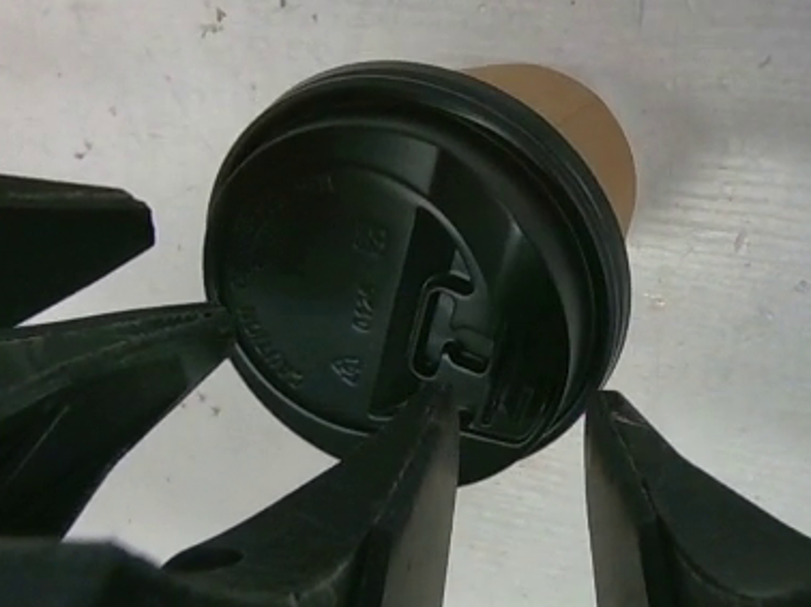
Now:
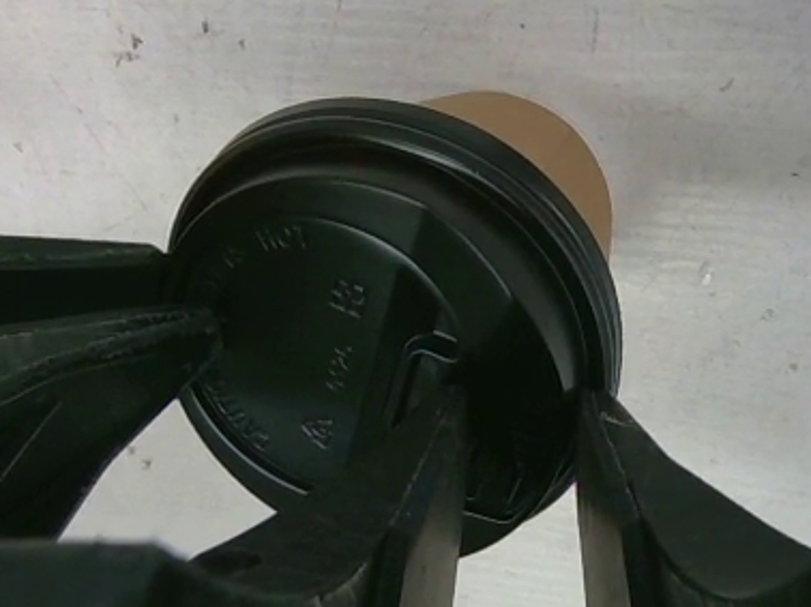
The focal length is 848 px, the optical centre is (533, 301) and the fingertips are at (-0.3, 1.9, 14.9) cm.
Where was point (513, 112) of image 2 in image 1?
[545, 80]
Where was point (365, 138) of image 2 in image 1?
[394, 93]
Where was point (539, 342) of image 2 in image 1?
[555, 279]
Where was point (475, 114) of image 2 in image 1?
[503, 79]
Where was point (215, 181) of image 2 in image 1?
[261, 132]
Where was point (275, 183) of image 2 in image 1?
[311, 132]
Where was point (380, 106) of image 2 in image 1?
[416, 68]
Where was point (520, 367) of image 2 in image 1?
[530, 302]
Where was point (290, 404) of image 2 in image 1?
[321, 344]
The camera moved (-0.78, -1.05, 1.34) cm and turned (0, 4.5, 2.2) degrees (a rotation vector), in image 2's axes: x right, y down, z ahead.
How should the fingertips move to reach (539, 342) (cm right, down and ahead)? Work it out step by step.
Same point in image 1: (555, 279)
Lens distortion: small
With the camera's turn undone = (555, 279) rotated by (0, -4.5, -2.2) degrees = (488, 279)
Disparity in y = 279 − 342 = -63 px
Pixels from centre = 279 − 301 = -22 px
Depth = (focal length × move down − pixels from centre × move ahead) ÷ disparity = (848 × (-1.05) − (-22) × 1.34) ÷ (-63) = (-890.4 − (-29.48)) ÷ (-63) = -860.92 ÷ (-63) = 13.7 cm
Right of the camera = (x − centre x) × depth ÷ focal length = (539 − 533) × 13.7 ÷ 848 = 0.1 cm
Down from the camera = (y − centre y) × depth ÷ focal length = (342 − 301) × 13.7 ÷ 848 = 0.7 cm
Offset = (right, down, depth) − fingertips = (0.1, 0.7, 13.7) − (-0.3, 1.9, 14.9) = (0.4, -1.2, -1.2) cm
Would the fingertips close on that exact spot? maybe
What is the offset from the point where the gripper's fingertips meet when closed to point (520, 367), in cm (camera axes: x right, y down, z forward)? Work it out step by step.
Same point in image 1: (530, 302)
Lens distortion: small
With the camera's turn undone = (530, 302) rotated by (0, -4.5, -2.2) degrees = (463, 303)
Disparity in y = 303 − 367 = -64 px
Pixels from centre = 303 − 301 = 2 px
Depth = (focal length × move down − pixels from centre × move ahead) ÷ disparity = (848 × (-1.05) − 2 × 1.34) ÷ (-64) = (-890.4 − 2.68) ÷ (-64) = -893.08 ÷ (-64) = 14.0 cm
Right of the camera = (x − centre x) × depth ÷ focal length = (520 − 533) × 14.0 ÷ 848 = -0.2 cm
Down from the camera = (y − centre y) × depth ÷ focal length = (367 − 301) × 14.0 ÷ 848 = 1.1 cm
Offset = (right, down, depth) − fingertips = (-0.2, 1.1, 14.0) − (-0.3, 1.9, 14.9) = (0.1, -0.8, -0.9) cm
Would the fingertips close on that exact spot? maybe
